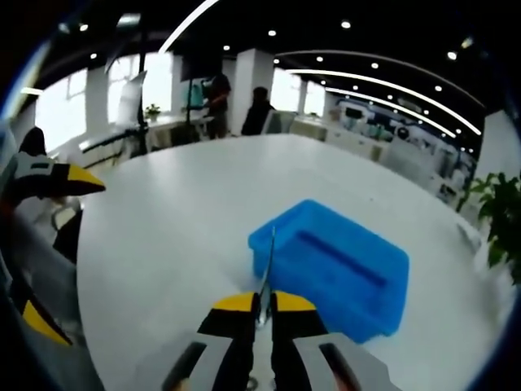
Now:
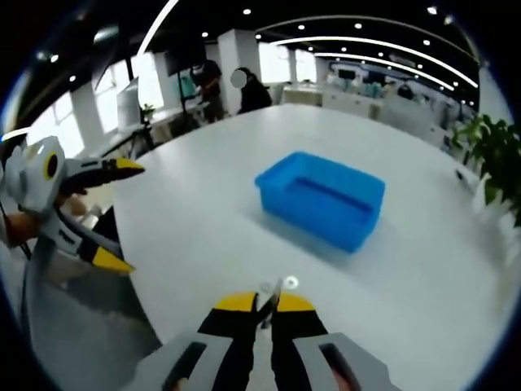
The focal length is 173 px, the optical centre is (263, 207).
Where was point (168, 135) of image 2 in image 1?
[167, 142]
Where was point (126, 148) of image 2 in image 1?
[120, 145]
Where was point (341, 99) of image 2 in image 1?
[345, 137]
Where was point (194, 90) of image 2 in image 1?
[202, 101]
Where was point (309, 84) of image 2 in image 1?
[315, 117]
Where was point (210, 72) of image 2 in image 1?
[219, 87]
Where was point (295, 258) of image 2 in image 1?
hidden
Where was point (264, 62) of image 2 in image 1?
[276, 88]
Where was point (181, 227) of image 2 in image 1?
[146, 272]
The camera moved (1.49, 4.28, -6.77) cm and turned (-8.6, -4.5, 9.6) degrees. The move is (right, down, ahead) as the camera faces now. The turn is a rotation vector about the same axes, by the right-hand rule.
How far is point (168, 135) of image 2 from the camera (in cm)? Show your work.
Same point in image 1: (167, 142)
Lens distortion: too large to triangulate
Depth by eye ≈ 226.2 cm
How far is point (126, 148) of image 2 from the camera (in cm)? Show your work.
Same point in image 1: (120, 145)
Lens distortion: too large to triangulate
Depth by eye ≈ 161.4 cm
